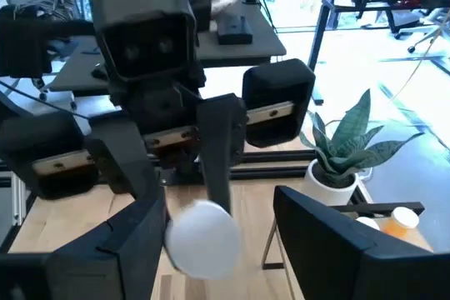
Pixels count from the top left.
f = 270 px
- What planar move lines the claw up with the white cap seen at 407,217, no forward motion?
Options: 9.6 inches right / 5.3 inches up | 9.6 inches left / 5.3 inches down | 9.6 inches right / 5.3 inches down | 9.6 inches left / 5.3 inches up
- 9.6 inches right / 5.3 inches down
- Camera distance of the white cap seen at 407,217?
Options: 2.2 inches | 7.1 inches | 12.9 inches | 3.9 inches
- 12.9 inches
